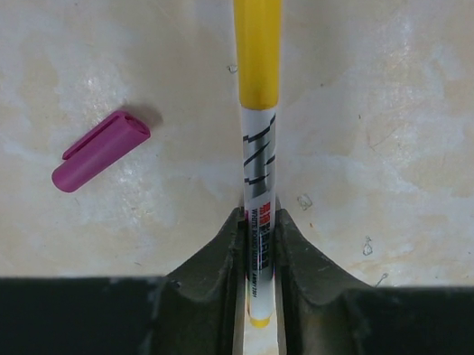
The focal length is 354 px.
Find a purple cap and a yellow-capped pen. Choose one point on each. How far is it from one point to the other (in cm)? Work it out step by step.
Purple cap: pixel (100, 149), depth ≈ 12.9 cm
Yellow-capped pen: pixel (257, 149), depth ≈ 10.1 cm
Gap in the image plane ≈ 5.8 cm
Depth gap = 12.9 - 10.1 = 2.8 cm
Distance = √(gap in the image plane² + depth gap²) = √(5.8² + 2.8²) = 6.4 cm
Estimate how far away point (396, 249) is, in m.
0.160
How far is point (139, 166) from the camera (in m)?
0.142
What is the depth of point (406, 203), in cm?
15.0
